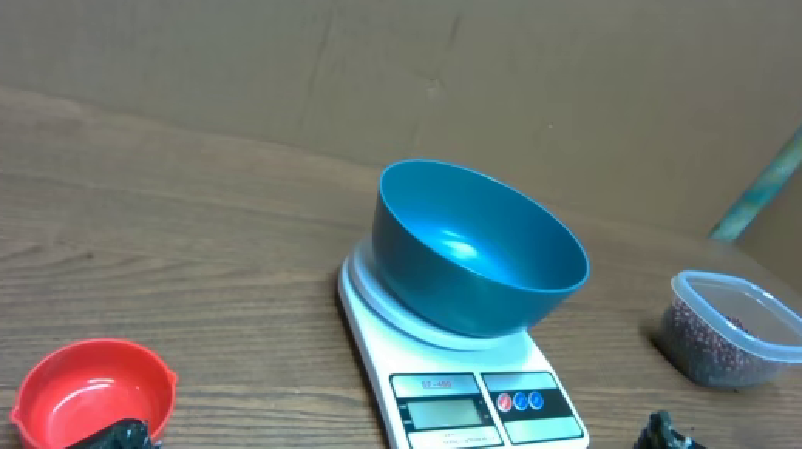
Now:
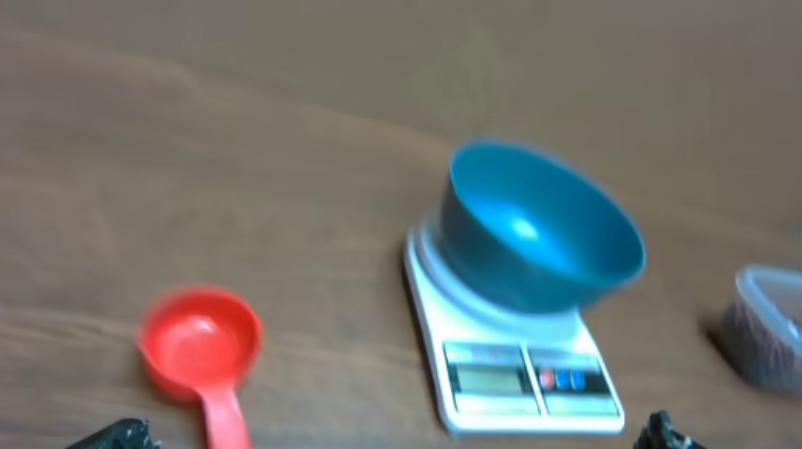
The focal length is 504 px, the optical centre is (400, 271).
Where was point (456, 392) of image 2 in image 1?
[410, 430]
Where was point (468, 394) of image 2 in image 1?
[423, 431]
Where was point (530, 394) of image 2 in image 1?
[489, 422]
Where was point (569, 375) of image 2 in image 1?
[527, 397]
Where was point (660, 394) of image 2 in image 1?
[616, 404]
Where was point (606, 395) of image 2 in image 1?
[567, 414]
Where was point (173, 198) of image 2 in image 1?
[65, 240]
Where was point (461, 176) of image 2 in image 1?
[392, 195]
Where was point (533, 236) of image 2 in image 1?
[476, 254]
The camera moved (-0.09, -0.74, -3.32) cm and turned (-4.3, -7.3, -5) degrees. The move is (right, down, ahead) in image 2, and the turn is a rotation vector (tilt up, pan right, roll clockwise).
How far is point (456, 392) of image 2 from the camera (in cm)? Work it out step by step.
Same point in image 1: (410, 430)
Lens distortion: small
Corrected for the turn = (410, 430) rotated by (4.3, 7.3, 5) degrees = (462, 394)
Disparity in x = 462 - 456 = 6 px, too small to triangulate
Estimated depth ≈ 33.7 cm
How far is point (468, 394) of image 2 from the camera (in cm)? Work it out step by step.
Same point in image 1: (423, 431)
Lens distortion: small
Corrected for the turn = (423, 431) rotated by (4.3, 7.3, 5) degrees = (474, 396)
Disparity in x = 474 - 468 = 6 px, too small to triangulate
Estimated depth ≈ 33.9 cm
